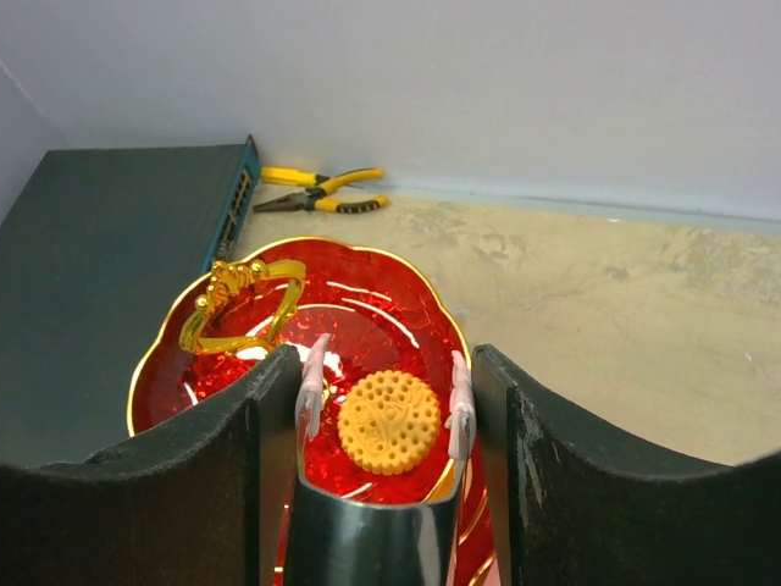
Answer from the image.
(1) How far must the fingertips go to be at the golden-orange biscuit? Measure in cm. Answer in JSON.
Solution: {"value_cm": 10.0}
